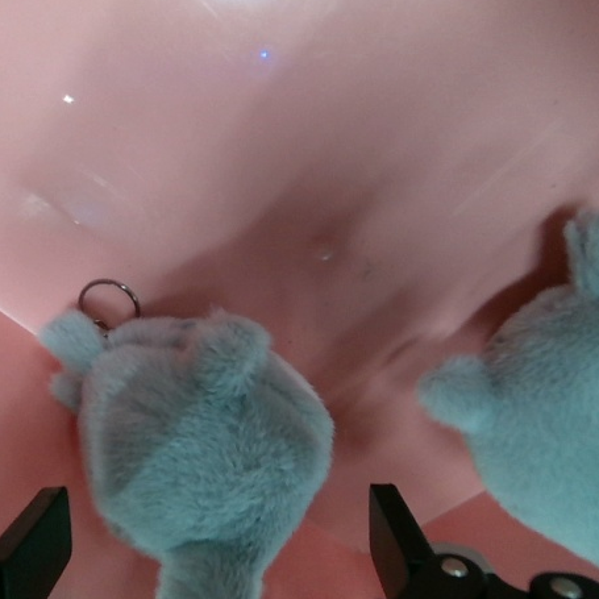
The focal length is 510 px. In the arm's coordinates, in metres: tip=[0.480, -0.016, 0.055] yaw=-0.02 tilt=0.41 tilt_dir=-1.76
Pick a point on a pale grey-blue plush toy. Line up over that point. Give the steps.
Pale grey-blue plush toy: pixel (207, 435)
Where the gripper would land: (219, 494)
Error right in the picture ≈ -0.002 m
Error up in the picture ≈ 0.032 m
Picture right, in the arm's axes = (cos(yaw), sin(yaw)) = (cos(-0.02), sin(-0.02)) = (1.000, -0.020)
Picture up, in the arm's axes = (-sin(yaw), cos(yaw)) = (0.020, 1.000)
Move = error right * picture right + error up * picture up = -0.002 * (1.000, -0.020) + 0.032 * (0.020, 1.000) = (-0.001, 0.032) m
Goal = tip + move = (0.480, -0.016) + (-0.001, 0.032) = (0.479, 0.016) m
Distance to move = sqrt((-0.001)^2 + 0.032^2) = 0.032 m
Already lined up (within 0.02 m)? 0.032 >= 0.02, so no
